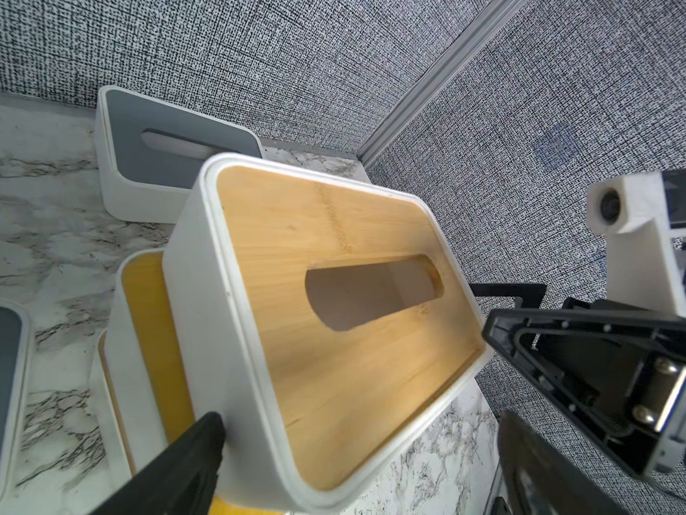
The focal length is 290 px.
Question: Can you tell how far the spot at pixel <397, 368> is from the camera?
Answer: Estimated at 4.9in.

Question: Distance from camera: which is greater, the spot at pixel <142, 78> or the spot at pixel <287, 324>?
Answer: The spot at pixel <142, 78>, it's more distant.

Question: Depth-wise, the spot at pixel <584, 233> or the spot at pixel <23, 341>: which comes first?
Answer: The nearer one is the spot at pixel <23, 341>.

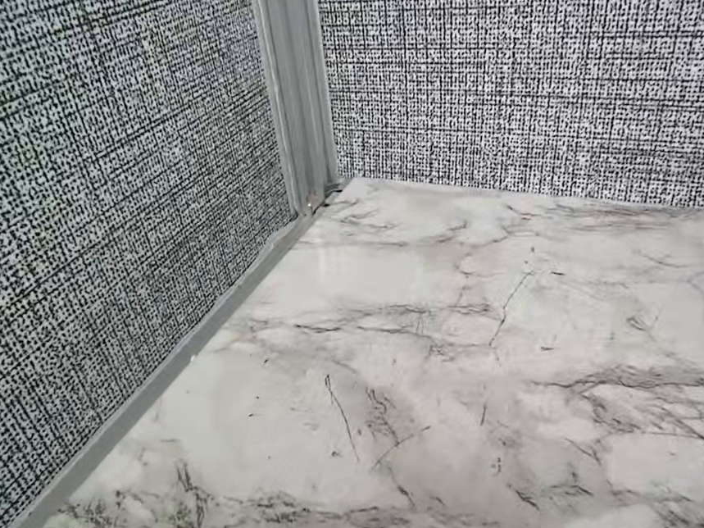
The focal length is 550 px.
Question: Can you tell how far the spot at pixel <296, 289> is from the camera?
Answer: Estimated at 15.0in.

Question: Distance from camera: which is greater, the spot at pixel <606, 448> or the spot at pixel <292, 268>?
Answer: The spot at pixel <292, 268>, it's more distant.

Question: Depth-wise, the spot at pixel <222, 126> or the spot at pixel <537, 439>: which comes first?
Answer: The nearer one is the spot at pixel <537, 439>.

